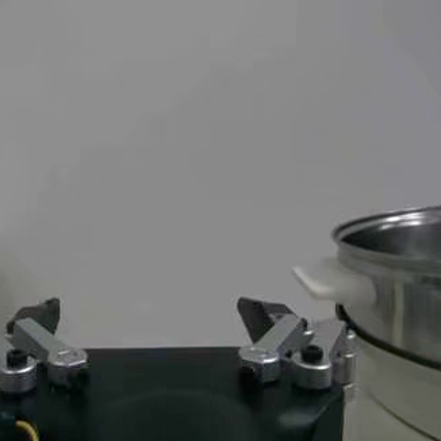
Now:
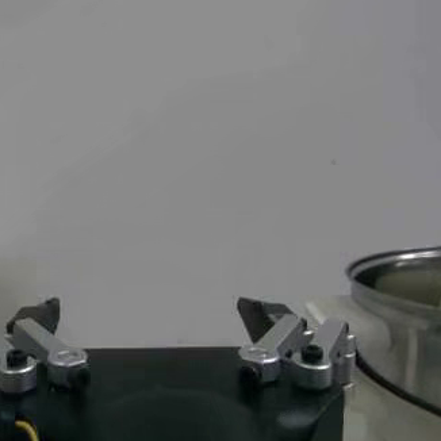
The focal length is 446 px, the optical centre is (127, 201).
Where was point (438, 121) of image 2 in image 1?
[420, 85]
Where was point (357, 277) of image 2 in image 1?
[344, 239]
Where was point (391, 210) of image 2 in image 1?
[376, 177]
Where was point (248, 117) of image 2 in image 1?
[231, 89]
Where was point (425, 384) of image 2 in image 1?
[411, 336]
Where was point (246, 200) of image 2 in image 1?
[233, 174]
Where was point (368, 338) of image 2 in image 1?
[355, 296]
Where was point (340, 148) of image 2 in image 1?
[324, 117]
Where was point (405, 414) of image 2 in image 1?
[392, 368]
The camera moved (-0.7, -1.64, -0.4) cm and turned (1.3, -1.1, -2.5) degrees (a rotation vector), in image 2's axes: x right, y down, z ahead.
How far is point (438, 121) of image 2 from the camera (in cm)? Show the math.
Same point in image 1: (420, 85)
Lens distortion: too large to triangulate
Estimated depth ≈ 59.0 cm
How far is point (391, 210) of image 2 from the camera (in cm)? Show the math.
Same point in image 1: (376, 177)
Lens distortion: small
Without the rotation = (376, 177) rotated by (-1.3, 1.1, 2.5) degrees = (388, 198)
Parallax in y = 198 − 210 = -12 px
Pixels from centre = 198 − 201 = -3 px
Depth = (focal length × move down − pixels from centre × move ahead) / parallax = (446 × (-1.64) − (-3) × (-0.4)) / (-12) = (-731.44 − 1.2) / (-12) = -732.64 / (-12) = 61.1 cm
